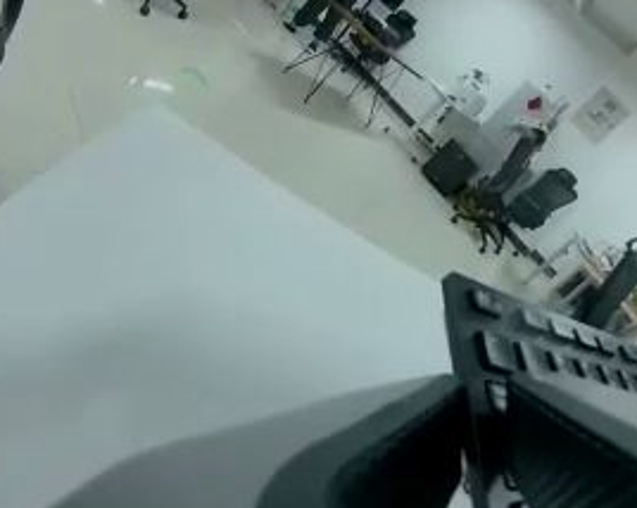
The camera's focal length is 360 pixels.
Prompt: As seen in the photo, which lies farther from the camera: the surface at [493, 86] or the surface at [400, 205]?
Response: surface at [493, 86]

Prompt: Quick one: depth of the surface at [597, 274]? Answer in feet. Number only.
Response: 6.3

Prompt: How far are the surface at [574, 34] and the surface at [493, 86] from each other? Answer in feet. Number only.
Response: 3.9

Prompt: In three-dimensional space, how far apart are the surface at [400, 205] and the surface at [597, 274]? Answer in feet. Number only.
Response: 5.0

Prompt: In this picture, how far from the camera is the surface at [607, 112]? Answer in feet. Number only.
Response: 9.3

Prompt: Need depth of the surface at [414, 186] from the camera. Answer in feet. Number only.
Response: 10.1

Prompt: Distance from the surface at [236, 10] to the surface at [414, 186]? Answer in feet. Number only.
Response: 8.0

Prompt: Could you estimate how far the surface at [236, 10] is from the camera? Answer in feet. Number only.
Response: 10.5

